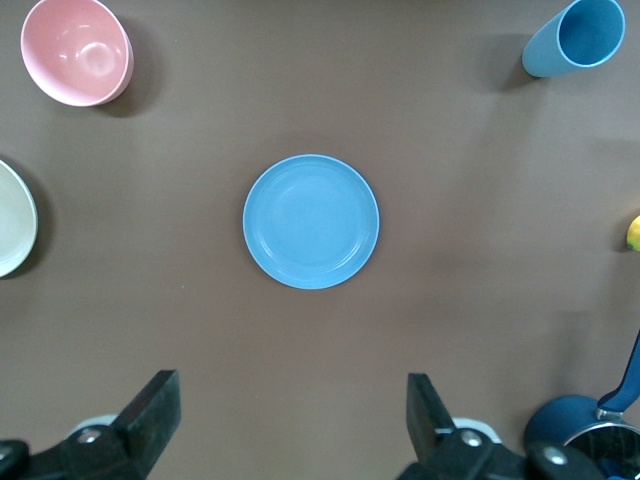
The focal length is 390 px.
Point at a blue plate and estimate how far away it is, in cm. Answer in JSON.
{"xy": [311, 221], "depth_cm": 58.5}
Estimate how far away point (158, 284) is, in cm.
60.6
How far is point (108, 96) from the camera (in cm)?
50.0
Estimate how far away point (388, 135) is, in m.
0.566
